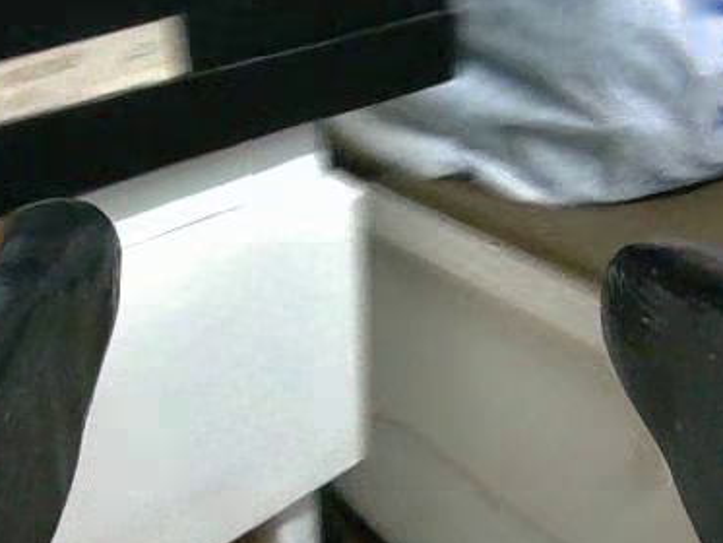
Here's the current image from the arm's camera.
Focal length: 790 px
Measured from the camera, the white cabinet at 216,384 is 35.4 cm away.
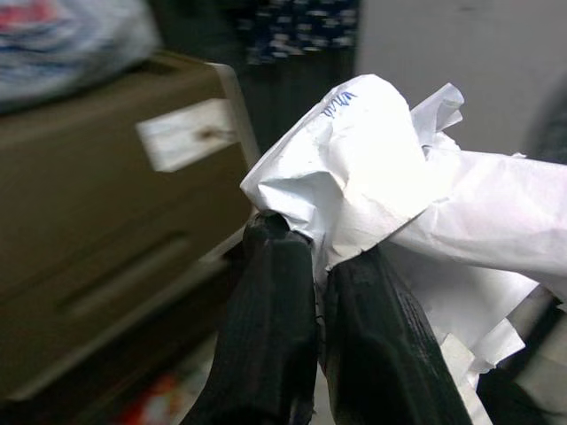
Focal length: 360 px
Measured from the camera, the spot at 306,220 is 8.0 cm away.
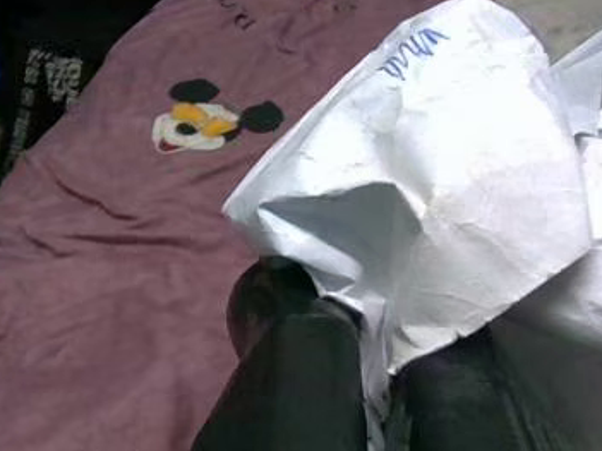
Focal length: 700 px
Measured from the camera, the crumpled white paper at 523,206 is 7.0 cm away.
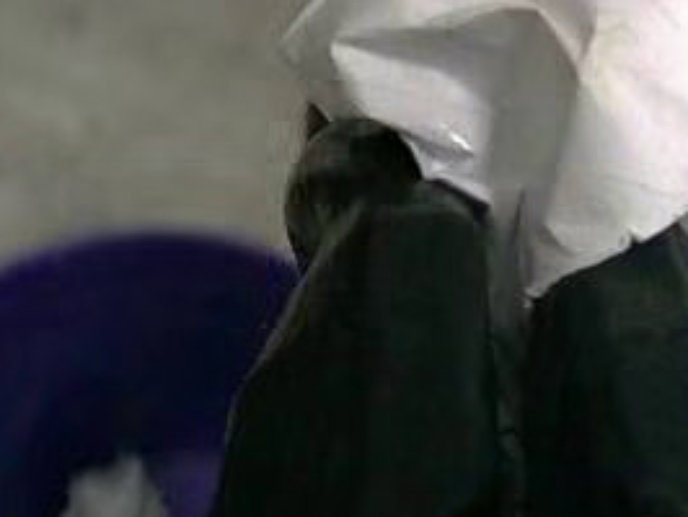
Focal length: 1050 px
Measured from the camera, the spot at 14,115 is 81.0 cm away.
